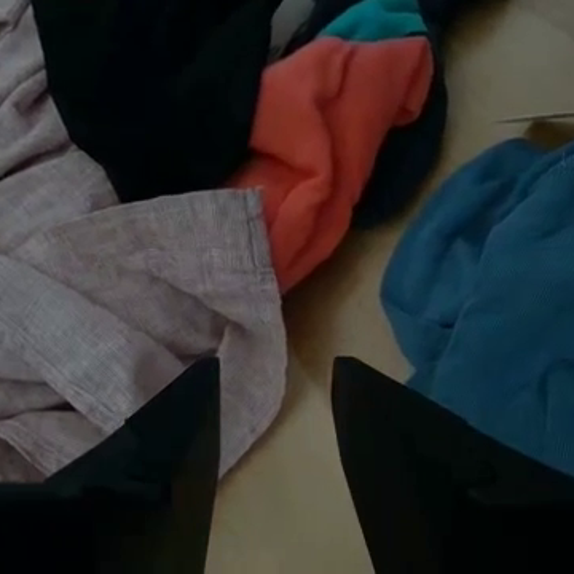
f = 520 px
Would the black garment at [142, 96] be on the left or right hand side of a person looking over the camera's shoulder?
Answer:
Left
If the black garment at [142, 96] swapped spots with whatever lies at the centre of the frame, would the centre item head left or right?
Answer:
Left
